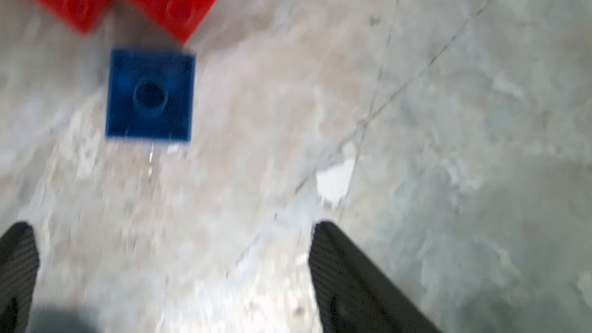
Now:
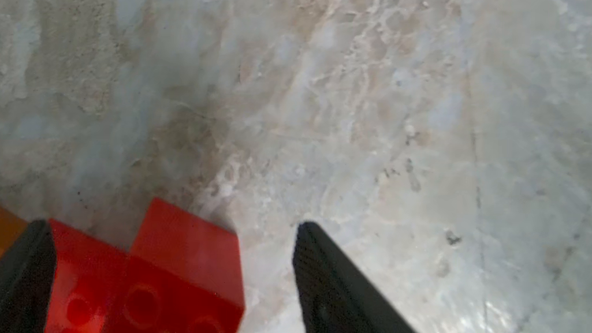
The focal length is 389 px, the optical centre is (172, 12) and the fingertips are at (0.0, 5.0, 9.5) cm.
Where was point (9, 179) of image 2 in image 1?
out of view
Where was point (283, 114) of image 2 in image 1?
out of view
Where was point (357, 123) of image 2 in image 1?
out of view
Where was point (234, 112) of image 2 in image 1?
out of view
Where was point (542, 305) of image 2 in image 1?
[418, 78]
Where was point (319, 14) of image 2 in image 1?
out of view
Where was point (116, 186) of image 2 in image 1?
out of view
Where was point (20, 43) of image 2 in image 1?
out of view
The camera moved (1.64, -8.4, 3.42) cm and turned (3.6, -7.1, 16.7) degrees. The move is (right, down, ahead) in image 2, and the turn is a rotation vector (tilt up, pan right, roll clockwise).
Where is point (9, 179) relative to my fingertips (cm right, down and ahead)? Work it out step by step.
Match in image 1: out of view, so can't triangulate
Depth: about 14.5 cm
Right of the camera: about -6.1 cm
Down from the camera: about 5.8 cm
Offset = (right, down, depth) - fingertips = (-6.1, 5.8, 14.5) - (0.0, 5.0, 9.5) = (-6.1, 0.8, 5.0) cm
Would closing now pinch that exact spot? no
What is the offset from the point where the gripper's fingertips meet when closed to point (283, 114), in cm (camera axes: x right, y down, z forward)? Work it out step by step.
Match in image 1: out of view, so can't triangulate
Depth: about 13.4 cm
Right of the camera: about 3.8 cm
Down from the camera: about 3.3 cm
Offset = (right, down, depth) - fingertips = (3.8, 3.3, 13.4) - (0.0, 5.0, 9.5) = (3.8, -1.7, 3.9) cm
Would closing now pinch that exact spot? no
